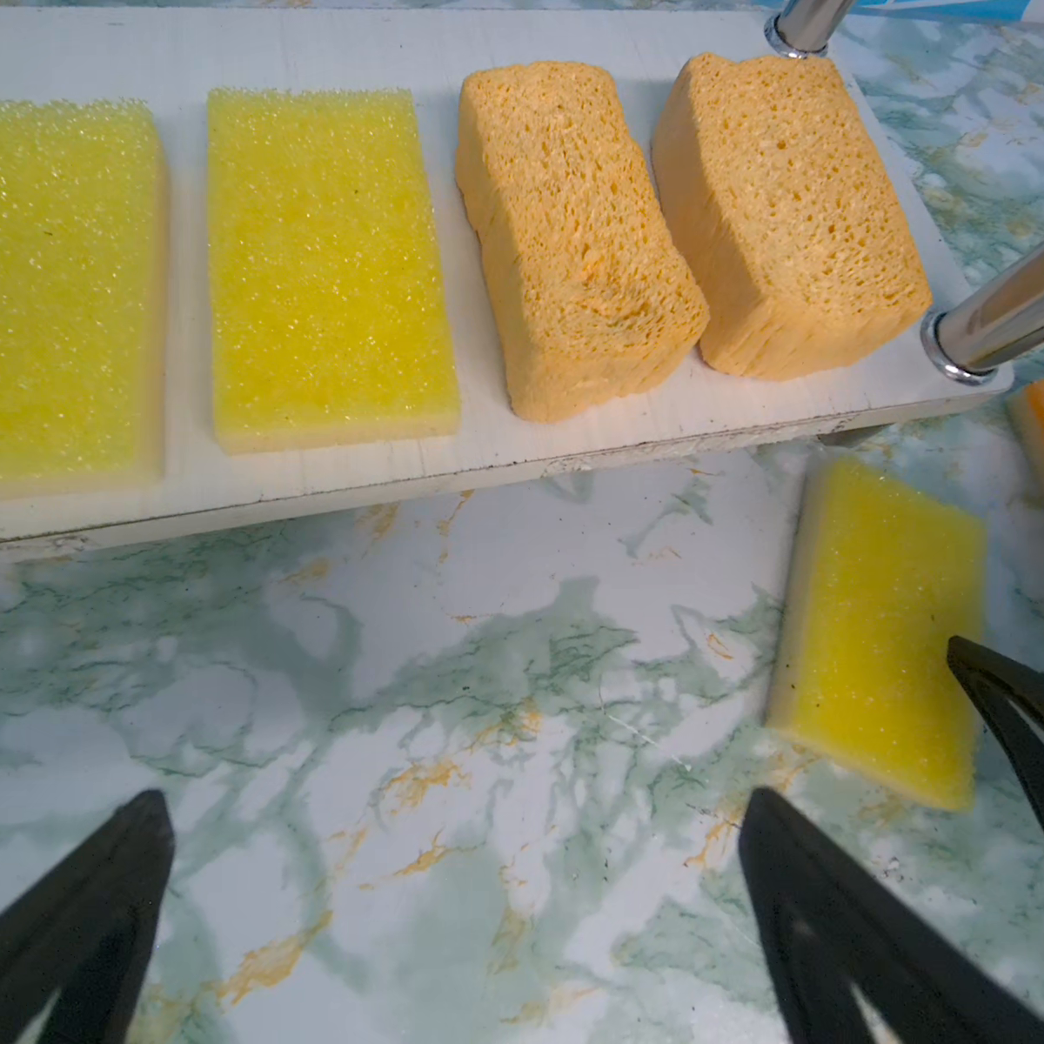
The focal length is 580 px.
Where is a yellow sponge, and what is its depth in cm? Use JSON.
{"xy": [889, 552], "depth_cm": 24.1}
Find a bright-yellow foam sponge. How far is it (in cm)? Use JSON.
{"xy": [2, 371], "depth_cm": 15.0}
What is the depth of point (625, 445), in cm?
19.1
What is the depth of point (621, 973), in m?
0.197
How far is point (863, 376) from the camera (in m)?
0.214
